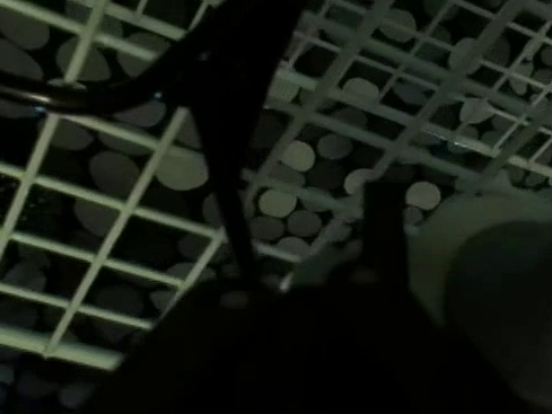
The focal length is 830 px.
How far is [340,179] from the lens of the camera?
2.283 feet

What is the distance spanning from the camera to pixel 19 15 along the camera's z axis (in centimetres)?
58.7

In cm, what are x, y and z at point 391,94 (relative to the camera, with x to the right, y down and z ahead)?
(8.9, -8.7, 62.7)

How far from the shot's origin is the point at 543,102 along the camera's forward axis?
0.62 metres

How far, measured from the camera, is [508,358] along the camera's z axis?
0.504ft

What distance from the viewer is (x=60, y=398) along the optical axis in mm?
931

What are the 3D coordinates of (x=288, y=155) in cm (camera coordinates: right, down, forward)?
(1.1, -4.3, 67.7)

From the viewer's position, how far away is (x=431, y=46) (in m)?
0.59

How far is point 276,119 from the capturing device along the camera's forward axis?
2.129ft

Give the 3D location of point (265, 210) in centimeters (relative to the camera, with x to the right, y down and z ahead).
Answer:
(-0.7, 0.2, 71.8)

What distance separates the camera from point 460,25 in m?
0.57

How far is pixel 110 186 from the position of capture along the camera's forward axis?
709mm
